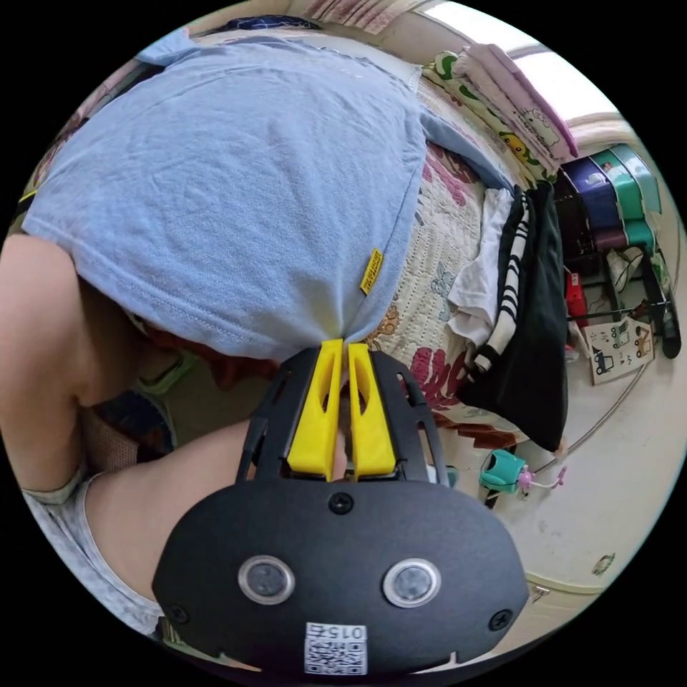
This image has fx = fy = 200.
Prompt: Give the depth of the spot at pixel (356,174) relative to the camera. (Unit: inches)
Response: It's 6.9 in away.

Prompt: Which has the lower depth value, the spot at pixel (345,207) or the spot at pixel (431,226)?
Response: Going with the spot at pixel (345,207).

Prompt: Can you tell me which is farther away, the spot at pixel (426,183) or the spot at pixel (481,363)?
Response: That's the spot at pixel (426,183).

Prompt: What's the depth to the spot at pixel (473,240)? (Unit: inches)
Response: Looks like 11.4 in.

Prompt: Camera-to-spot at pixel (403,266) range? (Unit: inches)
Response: Looks like 9.0 in.

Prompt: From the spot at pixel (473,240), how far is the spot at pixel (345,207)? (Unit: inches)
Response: About 10.7 in, straight-line.

